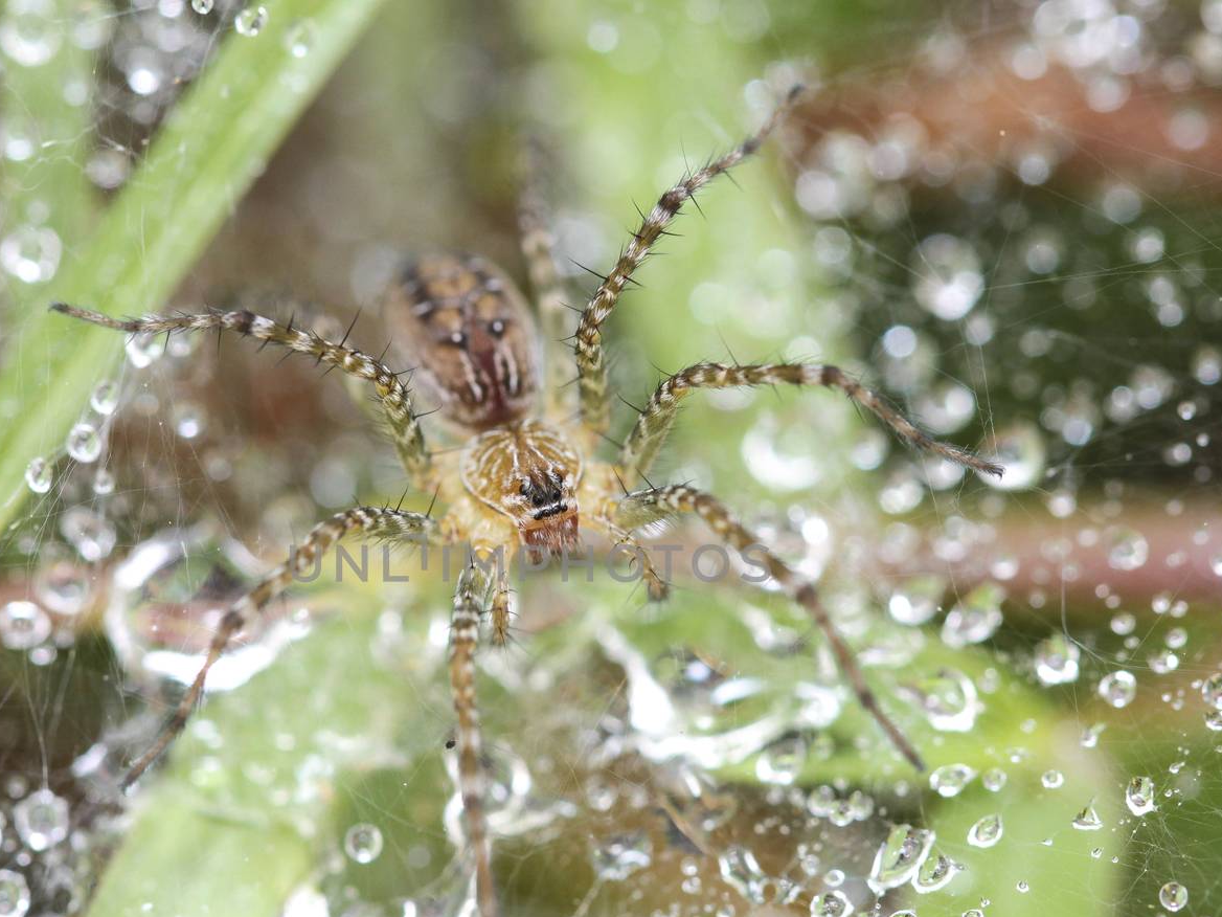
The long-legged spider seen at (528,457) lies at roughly 0.03 m from the camera.
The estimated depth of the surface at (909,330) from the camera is 0.03 m.
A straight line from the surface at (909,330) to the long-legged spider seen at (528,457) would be 0.01 m long.
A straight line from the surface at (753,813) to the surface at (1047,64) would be 0.02 m long.
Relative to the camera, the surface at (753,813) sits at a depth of 0.03 m.
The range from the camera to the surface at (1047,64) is 0.04 m.
